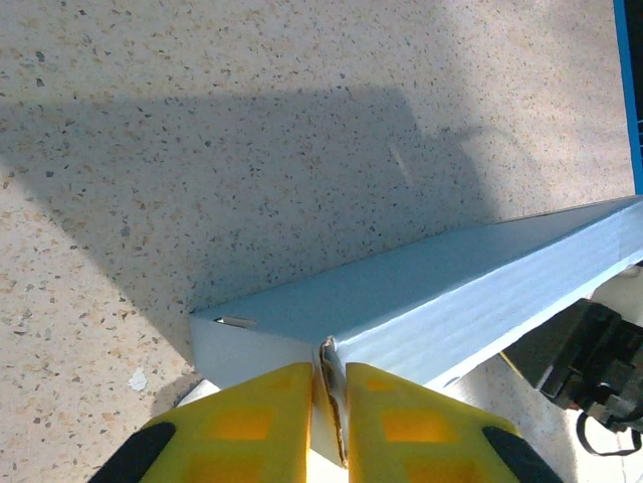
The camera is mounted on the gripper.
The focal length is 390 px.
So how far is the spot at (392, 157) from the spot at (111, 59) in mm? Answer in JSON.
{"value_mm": 185}
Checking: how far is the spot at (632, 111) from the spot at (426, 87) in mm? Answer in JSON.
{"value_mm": 464}
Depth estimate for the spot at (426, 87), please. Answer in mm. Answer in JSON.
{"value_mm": 312}
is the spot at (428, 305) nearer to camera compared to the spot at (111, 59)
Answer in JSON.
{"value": true}
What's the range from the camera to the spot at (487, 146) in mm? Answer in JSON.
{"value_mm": 354}
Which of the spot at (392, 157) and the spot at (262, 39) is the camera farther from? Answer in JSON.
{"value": "spot at (392, 157)"}
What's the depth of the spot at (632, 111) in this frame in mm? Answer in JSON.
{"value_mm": 574}
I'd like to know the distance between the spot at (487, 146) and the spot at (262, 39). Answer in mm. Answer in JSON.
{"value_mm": 224}
